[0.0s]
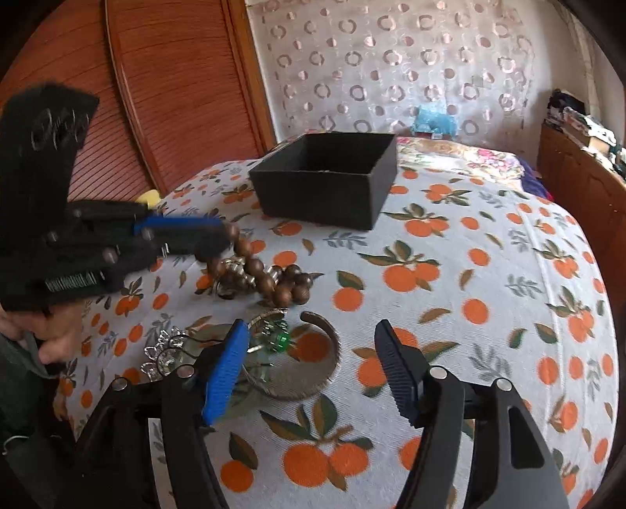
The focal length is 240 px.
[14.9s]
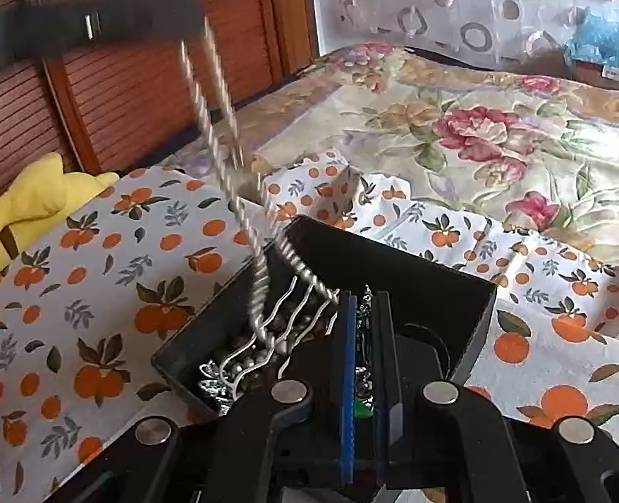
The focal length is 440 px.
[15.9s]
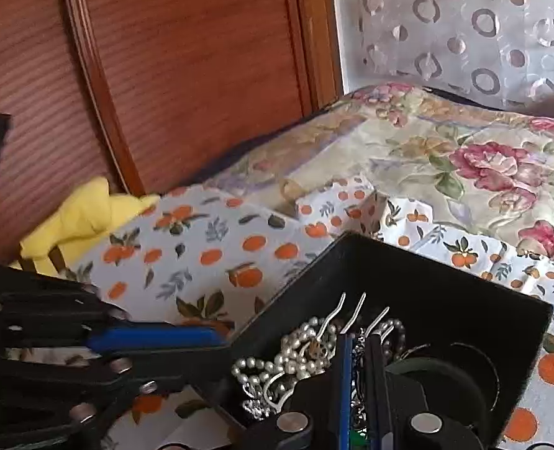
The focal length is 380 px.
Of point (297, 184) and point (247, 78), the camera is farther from point (247, 78).
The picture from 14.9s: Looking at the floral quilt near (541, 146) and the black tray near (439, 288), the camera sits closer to the black tray.
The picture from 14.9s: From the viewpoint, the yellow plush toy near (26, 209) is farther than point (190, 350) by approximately 0.38m.
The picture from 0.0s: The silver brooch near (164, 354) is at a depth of 0.15m.
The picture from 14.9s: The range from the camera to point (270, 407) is 0.08m.
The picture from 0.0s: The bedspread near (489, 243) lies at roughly 0.18m from the camera.
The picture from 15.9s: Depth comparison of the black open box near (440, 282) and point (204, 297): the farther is point (204, 297).
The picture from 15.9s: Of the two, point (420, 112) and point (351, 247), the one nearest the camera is point (351, 247).
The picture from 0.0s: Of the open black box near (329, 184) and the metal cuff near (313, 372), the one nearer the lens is the metal cuff.
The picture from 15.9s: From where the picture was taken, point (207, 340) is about 0.16m away.
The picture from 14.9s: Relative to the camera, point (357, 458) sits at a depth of 0.08m.
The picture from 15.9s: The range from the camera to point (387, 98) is 1.23m.
